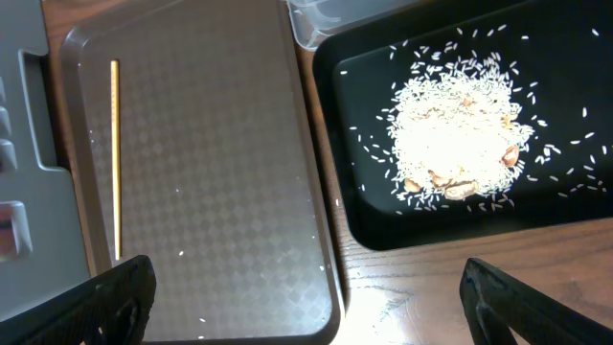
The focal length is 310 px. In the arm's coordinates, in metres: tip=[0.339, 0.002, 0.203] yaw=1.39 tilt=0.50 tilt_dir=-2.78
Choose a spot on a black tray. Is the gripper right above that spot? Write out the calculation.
Black tray: pixel (334, 144)
Spot straight below the gripper: (364, 206)
Gap right in the picture ~ -0.027 m
Gap up in the picture ~ 0.059 m
Picture right, in the arm's axes = (cos(yaw), sin(yaw)) = (cos(1.39), sin(1.39)) = (0.180, 0.984)
Picture up, in the arm's axes = (-sin(yaw), cos(yaw)) = (-0.984, 0.180)
Move = gap right * picture right + gap up * picture up = -0.027 * (0.180, 0.984) + 0.059 * (-0.984, 0.180) = (-0.063, -0.016) m
Goal = tip + move = (0.339, 0.002) + (-0.063, -0.016) = (0.276, -0.014) m
Length of the move = sqrt((-0.063)**2 + (-0.016)**2) = 0.065 m
Lined up (within 0.02 m)? 0.065 >= 0.02, so no
